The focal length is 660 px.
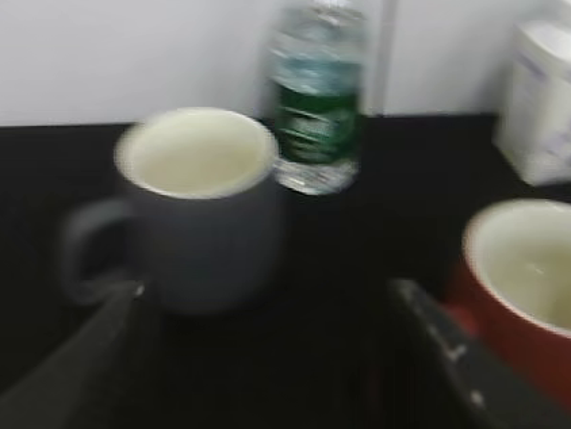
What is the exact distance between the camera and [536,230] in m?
0.306

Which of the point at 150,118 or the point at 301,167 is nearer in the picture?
the point at 301,167

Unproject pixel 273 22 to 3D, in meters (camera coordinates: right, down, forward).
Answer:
(-0.008, -0.136, 0.461)

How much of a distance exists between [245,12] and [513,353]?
295 mm

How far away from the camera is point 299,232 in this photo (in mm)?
404

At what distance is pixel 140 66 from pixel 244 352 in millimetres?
238

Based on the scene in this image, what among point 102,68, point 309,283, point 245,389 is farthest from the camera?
point 102,68

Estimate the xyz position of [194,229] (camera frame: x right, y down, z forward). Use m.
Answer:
(-0.043, 0.007, 0.310)

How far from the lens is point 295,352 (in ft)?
1.102

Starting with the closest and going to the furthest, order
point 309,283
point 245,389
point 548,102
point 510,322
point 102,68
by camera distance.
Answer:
point 510,322
point 245,389
point 309,283
point 548,102
point 102,68

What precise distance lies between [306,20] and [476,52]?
0.557 feet

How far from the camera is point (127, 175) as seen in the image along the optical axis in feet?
1.027

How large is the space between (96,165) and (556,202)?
30.2cm

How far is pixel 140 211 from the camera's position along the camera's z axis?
1.028ft

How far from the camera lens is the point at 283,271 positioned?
378 mm

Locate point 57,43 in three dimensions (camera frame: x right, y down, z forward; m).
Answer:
(-0.161, -0.120, 0.456)

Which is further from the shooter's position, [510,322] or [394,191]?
[394,191]

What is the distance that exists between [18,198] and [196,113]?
145 mm

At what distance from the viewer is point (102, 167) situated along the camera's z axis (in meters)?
0.449

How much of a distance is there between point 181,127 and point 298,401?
0.493 feet

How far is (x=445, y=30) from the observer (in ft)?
1.557

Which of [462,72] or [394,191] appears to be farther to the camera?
[462,72]

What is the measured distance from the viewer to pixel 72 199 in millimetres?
421
